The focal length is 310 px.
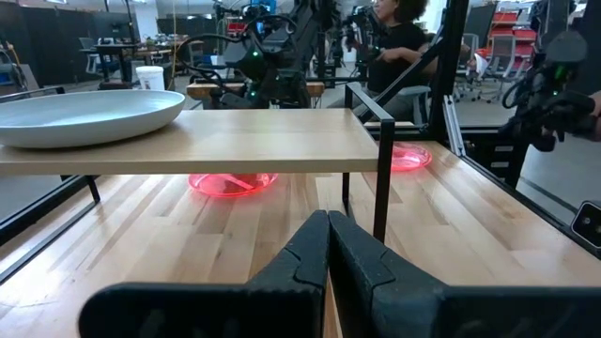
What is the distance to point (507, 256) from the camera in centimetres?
35.3

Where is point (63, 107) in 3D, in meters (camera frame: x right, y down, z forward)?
(-0.298, -0.080, 0.374)

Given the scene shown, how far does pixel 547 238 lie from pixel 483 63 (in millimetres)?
5216

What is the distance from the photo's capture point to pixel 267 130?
1.053 feet

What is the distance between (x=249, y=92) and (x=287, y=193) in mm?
228

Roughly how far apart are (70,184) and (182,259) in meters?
0.306

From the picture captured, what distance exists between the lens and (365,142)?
0.284 meters

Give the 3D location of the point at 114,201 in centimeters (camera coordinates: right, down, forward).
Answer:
(-30.3, 4.8, 48.4)

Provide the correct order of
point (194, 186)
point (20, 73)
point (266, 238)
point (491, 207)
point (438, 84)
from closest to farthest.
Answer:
point (266, 238) → point (491, 207) → point (194, 186) → point (438, 84) → point (20, 73)

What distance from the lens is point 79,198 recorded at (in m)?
0.491

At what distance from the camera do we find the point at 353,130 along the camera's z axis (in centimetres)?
32.2

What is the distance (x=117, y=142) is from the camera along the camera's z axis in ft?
0.931

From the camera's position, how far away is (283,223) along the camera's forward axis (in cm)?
42.5

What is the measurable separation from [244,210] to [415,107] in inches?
21.91

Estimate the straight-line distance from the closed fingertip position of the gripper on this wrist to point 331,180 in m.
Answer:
0.443

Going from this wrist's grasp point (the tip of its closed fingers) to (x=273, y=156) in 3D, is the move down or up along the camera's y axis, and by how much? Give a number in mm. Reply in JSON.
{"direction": "up", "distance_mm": 31}

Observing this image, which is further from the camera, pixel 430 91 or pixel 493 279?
pixel 430 91

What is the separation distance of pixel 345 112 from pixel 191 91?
4.826 ft

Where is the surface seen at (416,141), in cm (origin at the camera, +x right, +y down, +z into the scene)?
(28.1, -7.5, 75.1)

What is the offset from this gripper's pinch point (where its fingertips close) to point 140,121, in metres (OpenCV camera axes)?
(-0.161, -0.065, 0.171)

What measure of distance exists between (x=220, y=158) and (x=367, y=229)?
0.786 ft

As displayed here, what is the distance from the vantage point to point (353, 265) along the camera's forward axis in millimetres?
70

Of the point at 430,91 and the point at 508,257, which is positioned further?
the point at 430,91

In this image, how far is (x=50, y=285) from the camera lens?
1.040 feet

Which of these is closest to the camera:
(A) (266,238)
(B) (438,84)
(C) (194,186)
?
(A) (266,238)

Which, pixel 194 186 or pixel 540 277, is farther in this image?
pixel 194 186

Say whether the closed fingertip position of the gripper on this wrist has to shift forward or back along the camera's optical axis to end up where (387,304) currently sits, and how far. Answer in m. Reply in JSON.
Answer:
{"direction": "back", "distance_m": 0.056}
